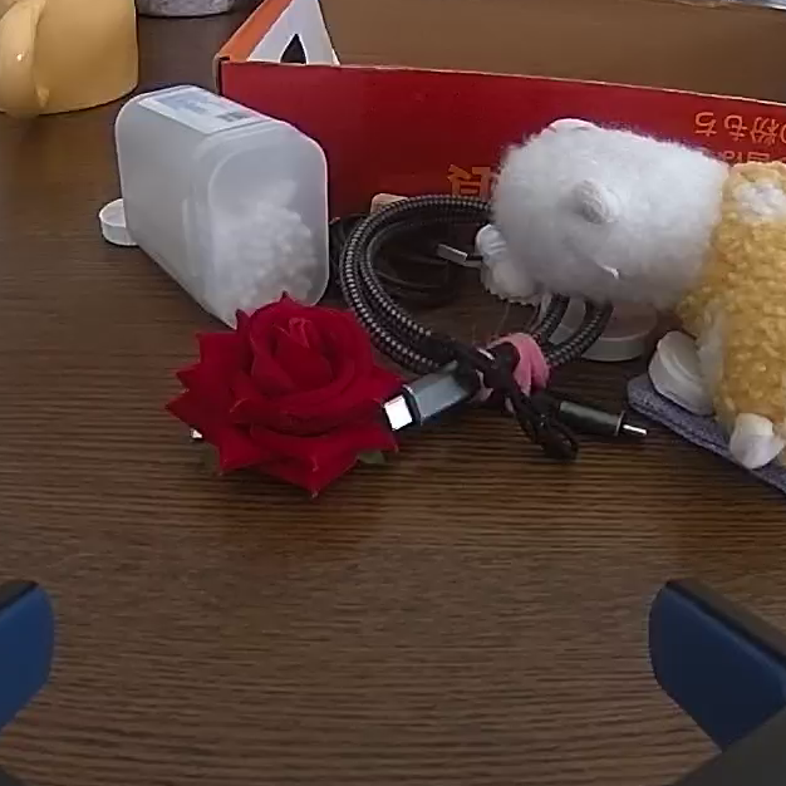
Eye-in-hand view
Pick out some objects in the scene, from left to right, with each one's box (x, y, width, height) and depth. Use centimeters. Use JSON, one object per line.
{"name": "clear plastic container", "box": [116, 85, 213, 239], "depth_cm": 29.2}
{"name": "red rose flower", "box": [167, 296, 236, 200], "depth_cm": 24.0}
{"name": "black braided cable", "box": [335, 196, 276, 177], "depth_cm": 28.0}

